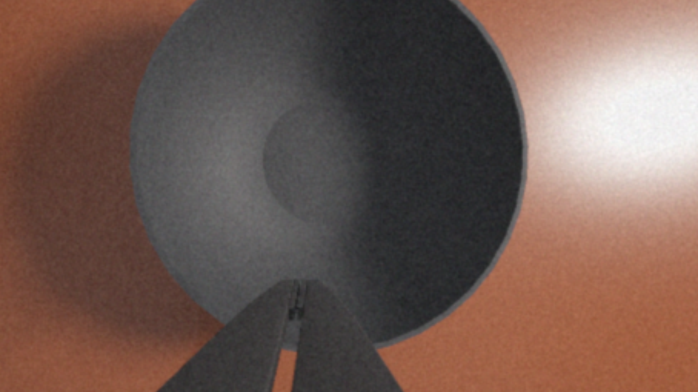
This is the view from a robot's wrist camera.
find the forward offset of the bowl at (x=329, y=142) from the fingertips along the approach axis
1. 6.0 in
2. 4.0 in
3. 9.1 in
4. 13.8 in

2.

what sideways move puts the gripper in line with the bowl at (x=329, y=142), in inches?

right by 0.5 in

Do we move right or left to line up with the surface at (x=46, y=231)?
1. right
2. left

2.

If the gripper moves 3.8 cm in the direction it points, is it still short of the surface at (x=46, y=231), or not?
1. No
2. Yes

2.

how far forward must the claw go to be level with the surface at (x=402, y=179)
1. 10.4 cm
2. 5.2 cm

1.

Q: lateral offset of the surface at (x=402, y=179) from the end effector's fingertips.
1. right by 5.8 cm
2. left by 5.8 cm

1.

